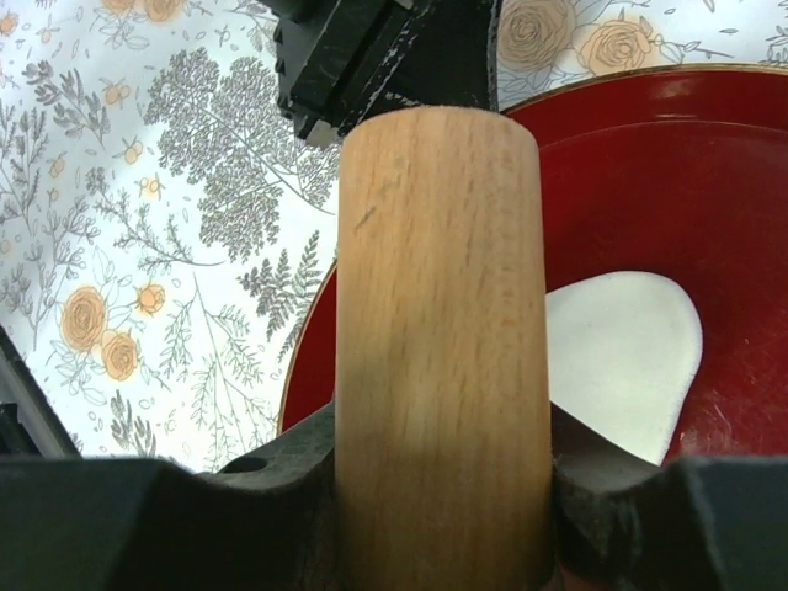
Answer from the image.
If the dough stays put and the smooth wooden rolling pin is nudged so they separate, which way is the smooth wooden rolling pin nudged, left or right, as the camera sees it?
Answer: left
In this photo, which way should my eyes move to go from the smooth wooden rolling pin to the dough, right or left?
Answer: right
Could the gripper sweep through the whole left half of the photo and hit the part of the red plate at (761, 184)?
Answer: no
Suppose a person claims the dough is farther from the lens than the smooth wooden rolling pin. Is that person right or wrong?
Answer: right
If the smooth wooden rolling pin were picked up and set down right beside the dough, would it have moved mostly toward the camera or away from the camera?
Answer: away from the camera
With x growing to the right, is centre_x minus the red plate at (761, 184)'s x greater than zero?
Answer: no
